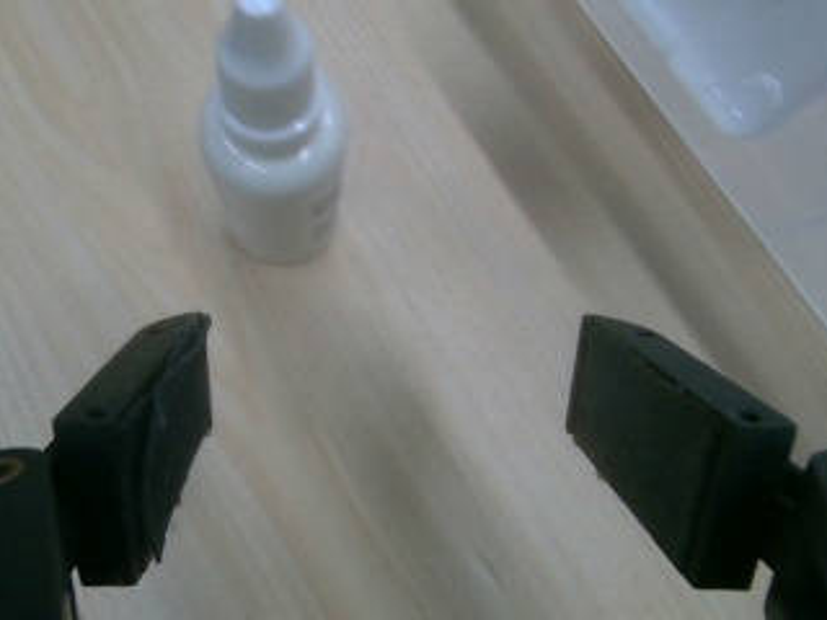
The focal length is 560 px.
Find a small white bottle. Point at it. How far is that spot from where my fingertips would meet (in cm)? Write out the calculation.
Where the fingertips would meet: at (382, 342), depth ≈ 11.2 cm
Small white bottle: at (275, 125), depth ≈ 10.1 cm
Ahead = object depth - fingertip depth = 10.1 - 11.2 = -1.1 cm
Right of the fingertips ≈ -2.0 cm
Down from the fingertips ≈ -4.0 cm
Straight-line distance = √(ahead² + right² + down²) = √((-1.1)² + (-2.0)² + (-4.0)²) = 4.6 cm
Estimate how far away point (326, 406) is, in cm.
15.1
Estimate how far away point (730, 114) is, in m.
0.113
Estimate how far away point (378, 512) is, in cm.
14.7
